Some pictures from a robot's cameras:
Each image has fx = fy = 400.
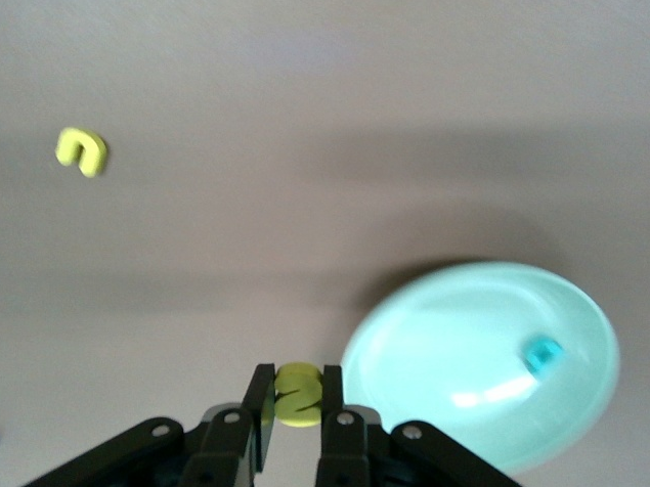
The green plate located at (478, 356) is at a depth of thirty centimetres.
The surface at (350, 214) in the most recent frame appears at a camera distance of twenty-six centimetres.
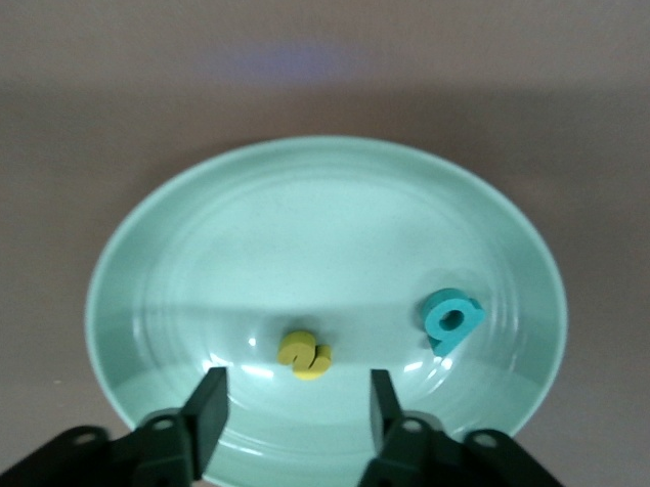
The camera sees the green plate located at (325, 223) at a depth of sixteen centimetres.
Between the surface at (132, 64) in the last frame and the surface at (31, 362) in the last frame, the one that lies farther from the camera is the surface at (31, 362) in the last frame.
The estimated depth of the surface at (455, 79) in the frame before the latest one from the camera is twenty-three centimetres.
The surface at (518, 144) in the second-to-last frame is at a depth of twenty-four centimetres.
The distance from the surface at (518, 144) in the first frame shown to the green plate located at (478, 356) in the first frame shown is sixteen centimetres.
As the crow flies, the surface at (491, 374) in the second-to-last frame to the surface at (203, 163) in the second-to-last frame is twenty-seven centimetres.
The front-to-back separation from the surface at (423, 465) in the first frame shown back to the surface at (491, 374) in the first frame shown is twenty-one centimetres.
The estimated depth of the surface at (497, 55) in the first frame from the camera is twenty-two centimetres.
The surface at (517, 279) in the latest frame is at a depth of sixteen centimetres.
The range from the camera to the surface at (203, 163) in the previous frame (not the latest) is twenty-five centimetres.
